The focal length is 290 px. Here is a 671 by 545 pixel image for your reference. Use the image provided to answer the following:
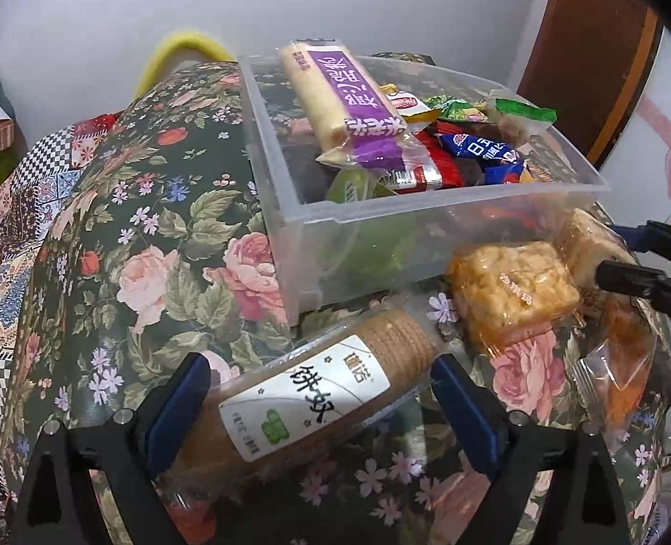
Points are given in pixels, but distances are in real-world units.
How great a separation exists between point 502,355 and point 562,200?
9.6 centimetres

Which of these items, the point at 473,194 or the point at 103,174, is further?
the point at 103,174

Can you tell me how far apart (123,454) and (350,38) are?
1562 millimetres

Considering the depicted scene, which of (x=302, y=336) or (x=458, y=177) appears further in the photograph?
(x=458, y=177)

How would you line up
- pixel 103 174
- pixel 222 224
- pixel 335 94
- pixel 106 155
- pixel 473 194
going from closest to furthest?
pixel 473 194
pixel 335 94
pixel 222 224
pixel 103 174
pixel 106 155

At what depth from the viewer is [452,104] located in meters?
0.18

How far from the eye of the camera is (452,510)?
0.289 ft

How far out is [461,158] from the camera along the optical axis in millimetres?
167

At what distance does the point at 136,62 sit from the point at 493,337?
1408 millimetres

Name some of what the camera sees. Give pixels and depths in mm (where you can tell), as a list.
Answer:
- brown door (590, 57)
- long purple-labelled pack (344, 99): 116 mm
- brown cookie roll (316, 397): 91 mm
- clear plastic bin (415, 208)
- yellow puffed-rice pack (514, 288): 118 mm

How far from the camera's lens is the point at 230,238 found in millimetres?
161

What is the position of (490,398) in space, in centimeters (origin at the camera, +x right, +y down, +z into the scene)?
(5.0, 4.0, 7.6)

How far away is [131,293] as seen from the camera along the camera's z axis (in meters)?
0.13

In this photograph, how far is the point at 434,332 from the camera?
0.14 m

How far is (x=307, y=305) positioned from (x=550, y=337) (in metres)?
0.15

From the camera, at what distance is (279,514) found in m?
0.09

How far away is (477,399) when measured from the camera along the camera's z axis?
77 mm

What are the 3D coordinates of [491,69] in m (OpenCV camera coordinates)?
(1.095, -1.398, 1.413)
